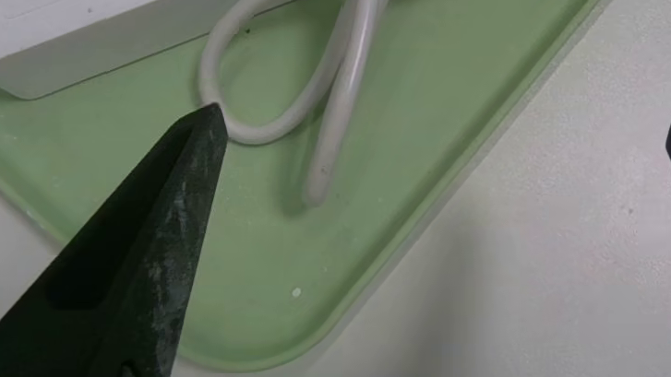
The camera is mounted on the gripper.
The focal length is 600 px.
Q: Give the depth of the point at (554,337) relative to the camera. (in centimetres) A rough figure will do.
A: It's 18 centimetres away.
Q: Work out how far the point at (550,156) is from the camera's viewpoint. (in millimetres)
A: I'd say 191 millimetres.
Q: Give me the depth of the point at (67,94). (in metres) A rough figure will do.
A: Looks like 0.21 metres.
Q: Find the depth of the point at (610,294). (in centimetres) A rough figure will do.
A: Somewhere near 18 centimetres.
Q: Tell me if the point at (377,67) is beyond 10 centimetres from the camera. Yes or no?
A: Yes.
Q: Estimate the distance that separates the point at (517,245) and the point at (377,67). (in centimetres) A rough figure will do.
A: Straight line: 7 centimetres.
